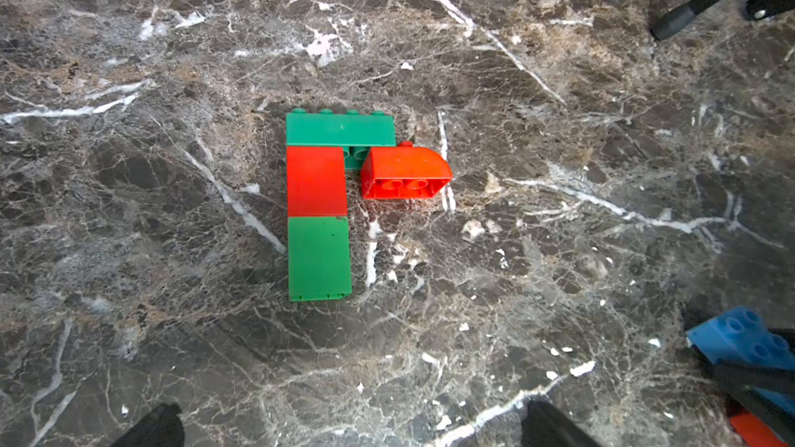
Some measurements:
Question: Suppose the blue brick seen at (733, 338) gets flicked horizontally so it leaves the picture as soon as possible. Does it go left or right?
A: right
B: left
Answer: A

Question: If the aim is to nudge the green brick seen at (319, 235) so it ends up nearer the blue brick seen at (733, 338), should the gripper contact the green brick seen at (319, 235) on its left or right side from the camera's perspective?
A: right
B: left
Answer: B

